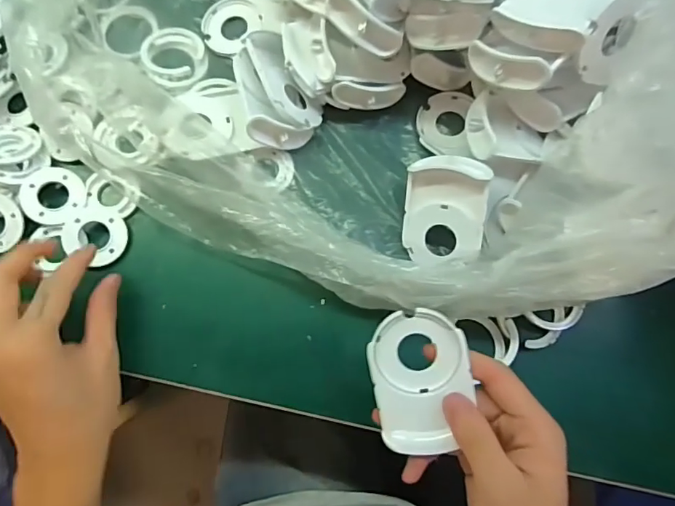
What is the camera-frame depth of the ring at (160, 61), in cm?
39.4
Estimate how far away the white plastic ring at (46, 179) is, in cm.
36.6
